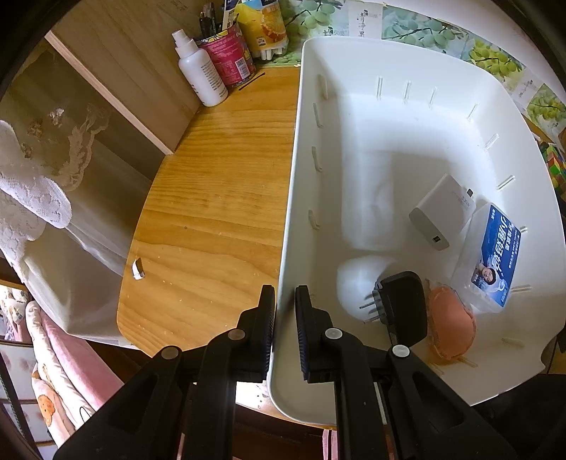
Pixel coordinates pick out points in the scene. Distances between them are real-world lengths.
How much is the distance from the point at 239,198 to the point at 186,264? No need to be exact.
roughly 9 centimeters
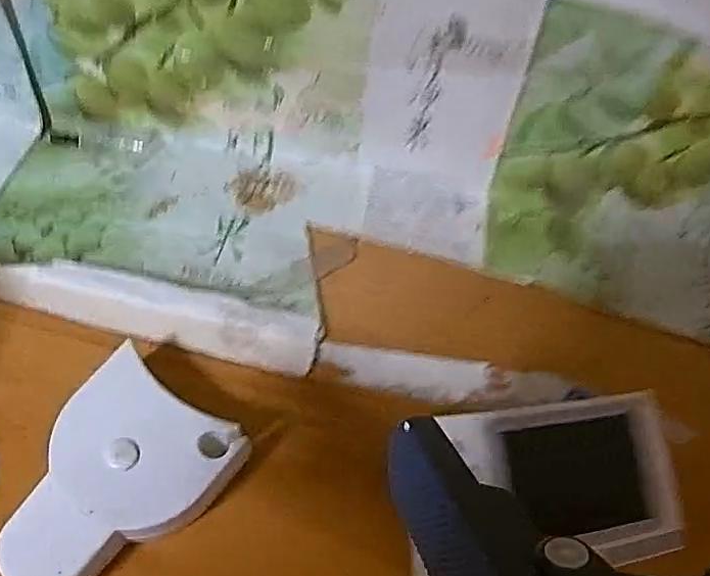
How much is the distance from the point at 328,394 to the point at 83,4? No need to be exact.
roughly 18 centimeters
